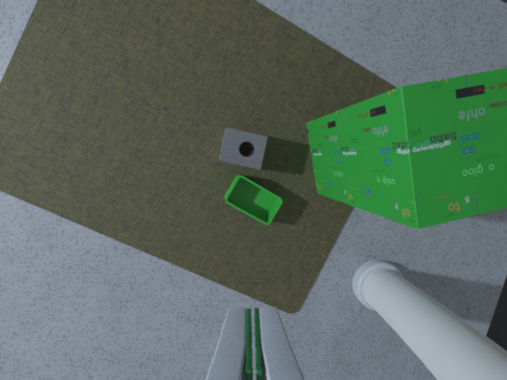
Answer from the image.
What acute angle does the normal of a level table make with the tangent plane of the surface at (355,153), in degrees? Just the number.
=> 0
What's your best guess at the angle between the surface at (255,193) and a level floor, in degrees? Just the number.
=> 0
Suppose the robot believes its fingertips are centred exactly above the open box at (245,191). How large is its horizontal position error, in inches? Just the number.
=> 1.9
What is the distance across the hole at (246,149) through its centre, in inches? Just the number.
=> 0.9
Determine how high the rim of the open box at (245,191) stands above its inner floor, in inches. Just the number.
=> 1.3
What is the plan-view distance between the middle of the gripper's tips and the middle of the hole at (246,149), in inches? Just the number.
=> 3.0
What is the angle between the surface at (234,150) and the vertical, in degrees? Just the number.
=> 90
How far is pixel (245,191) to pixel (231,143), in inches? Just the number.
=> 3.8
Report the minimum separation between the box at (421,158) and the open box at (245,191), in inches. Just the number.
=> 2.8
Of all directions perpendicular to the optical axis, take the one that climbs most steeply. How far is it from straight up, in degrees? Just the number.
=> 80
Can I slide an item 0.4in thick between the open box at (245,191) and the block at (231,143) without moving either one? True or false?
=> True.
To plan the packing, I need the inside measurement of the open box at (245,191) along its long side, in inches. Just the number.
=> 3.0
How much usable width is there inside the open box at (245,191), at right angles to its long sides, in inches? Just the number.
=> 1.7
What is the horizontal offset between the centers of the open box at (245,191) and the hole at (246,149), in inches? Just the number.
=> 3.2
